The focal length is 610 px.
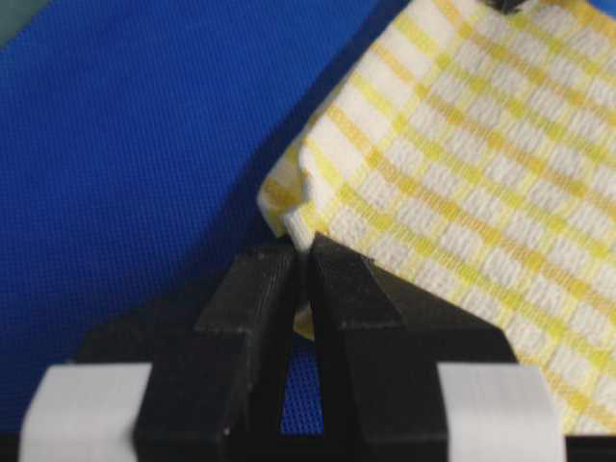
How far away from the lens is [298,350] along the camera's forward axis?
0.513ft

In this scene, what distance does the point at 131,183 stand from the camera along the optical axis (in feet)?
0.555

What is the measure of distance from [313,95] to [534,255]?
0.248 ft

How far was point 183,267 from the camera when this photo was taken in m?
0.162

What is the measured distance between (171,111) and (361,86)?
55 millimetres

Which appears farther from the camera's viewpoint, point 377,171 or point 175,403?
point 377,171

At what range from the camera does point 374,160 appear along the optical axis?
0.171 m

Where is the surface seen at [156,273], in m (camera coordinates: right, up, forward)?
(-0.037, -0.012, 0.161)

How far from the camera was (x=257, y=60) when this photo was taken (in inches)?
7.14

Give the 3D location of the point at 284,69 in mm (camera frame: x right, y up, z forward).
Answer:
(-4, 46, 180)

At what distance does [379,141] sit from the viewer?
173mm

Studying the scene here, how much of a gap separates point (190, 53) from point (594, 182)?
122 millimetres

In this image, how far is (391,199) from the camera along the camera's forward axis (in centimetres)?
16.6

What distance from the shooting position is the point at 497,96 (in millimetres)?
180

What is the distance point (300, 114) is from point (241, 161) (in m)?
0.022

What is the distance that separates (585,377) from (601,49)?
100 millimetres

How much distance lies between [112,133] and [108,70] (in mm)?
21

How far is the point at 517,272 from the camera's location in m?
0.159

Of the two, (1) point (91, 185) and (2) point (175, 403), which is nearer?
(2) point (175, 403)

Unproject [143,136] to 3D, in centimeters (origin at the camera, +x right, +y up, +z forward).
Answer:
(-4.3, 2.6, 17.4)
